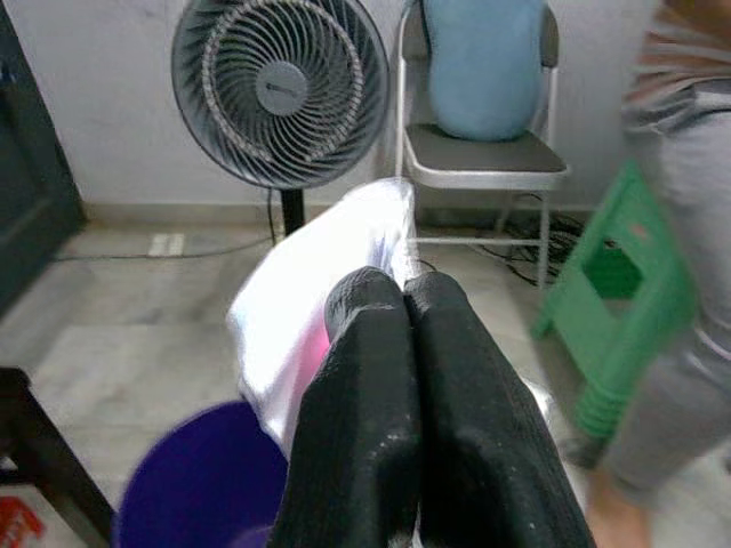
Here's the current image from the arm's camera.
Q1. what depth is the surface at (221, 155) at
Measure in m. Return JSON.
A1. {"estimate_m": 0.612}

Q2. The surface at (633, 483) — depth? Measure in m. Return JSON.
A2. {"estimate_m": 0.730}

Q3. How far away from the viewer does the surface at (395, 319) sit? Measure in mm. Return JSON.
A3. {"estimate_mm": 73}

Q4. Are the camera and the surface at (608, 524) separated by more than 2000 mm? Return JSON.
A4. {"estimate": false}

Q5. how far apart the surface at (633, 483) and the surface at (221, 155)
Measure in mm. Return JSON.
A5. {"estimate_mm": 787}

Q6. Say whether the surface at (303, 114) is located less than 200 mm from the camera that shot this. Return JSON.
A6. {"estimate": false}

